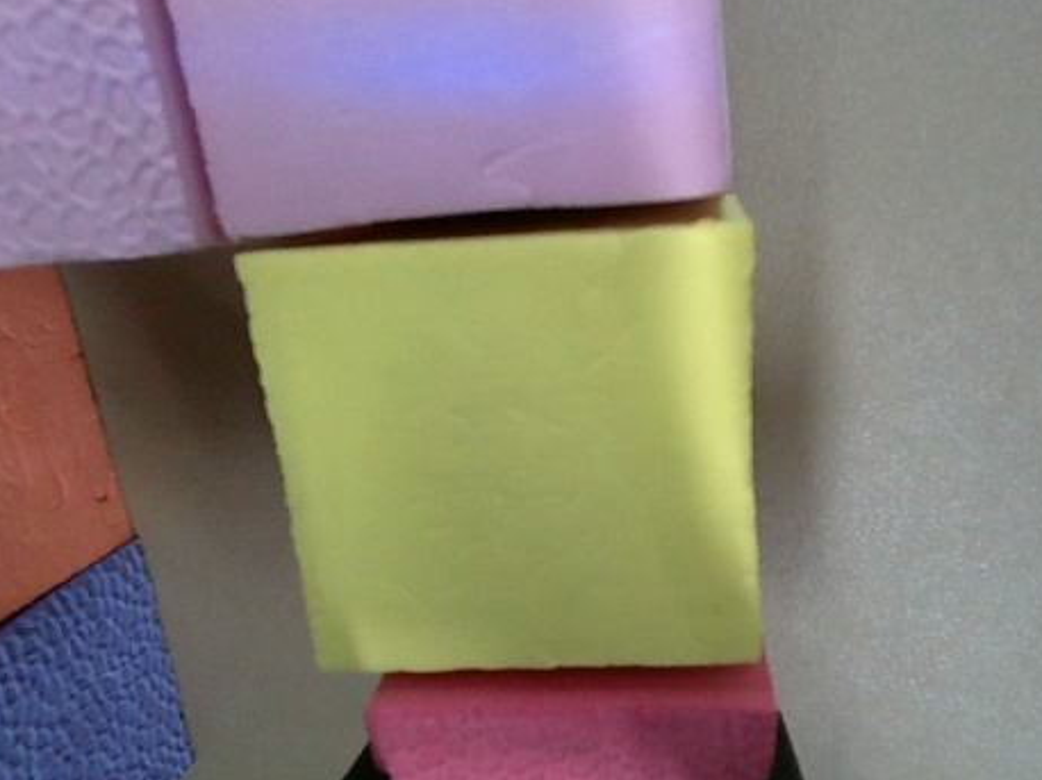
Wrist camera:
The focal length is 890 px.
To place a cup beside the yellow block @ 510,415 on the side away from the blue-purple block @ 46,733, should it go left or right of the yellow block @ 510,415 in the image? Right
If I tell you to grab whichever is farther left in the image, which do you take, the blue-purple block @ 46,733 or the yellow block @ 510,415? The blue-purple block
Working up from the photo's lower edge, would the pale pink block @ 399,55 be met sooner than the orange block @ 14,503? No
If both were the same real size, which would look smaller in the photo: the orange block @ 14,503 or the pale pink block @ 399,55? The orange block
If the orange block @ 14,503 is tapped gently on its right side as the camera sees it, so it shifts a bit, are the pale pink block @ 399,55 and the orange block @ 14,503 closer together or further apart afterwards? Further apart
